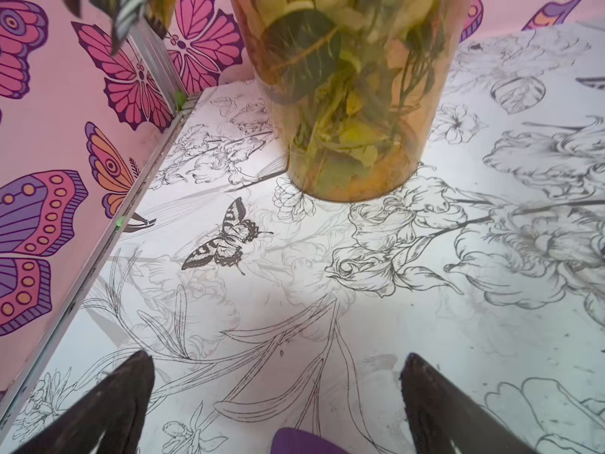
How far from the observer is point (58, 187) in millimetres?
283

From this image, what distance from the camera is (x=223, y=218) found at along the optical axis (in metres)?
0.261

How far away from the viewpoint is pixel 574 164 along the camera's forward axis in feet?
0.759

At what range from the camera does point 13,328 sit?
0.242 meters

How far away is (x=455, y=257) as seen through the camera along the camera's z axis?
0.662ft

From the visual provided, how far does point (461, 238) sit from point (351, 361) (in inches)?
4.82

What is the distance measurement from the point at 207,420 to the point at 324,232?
6.18 inches

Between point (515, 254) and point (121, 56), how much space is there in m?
0.539

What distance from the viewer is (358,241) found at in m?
0.222

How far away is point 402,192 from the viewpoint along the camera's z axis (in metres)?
0.243

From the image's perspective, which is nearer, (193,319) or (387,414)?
(387,414)

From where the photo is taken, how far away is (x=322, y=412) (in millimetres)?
160

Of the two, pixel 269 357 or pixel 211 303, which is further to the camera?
pixel 211 303

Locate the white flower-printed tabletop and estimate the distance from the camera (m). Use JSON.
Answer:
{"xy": [359, 315], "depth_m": 0.188}

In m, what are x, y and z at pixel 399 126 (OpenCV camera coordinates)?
(0.069, -0.068, 0.191)

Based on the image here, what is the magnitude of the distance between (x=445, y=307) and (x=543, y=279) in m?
0.065

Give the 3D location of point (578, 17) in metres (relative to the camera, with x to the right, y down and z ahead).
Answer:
(0.356, -0.255, 0.366)

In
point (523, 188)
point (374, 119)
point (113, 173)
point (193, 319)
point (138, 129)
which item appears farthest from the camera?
point (138, 129)
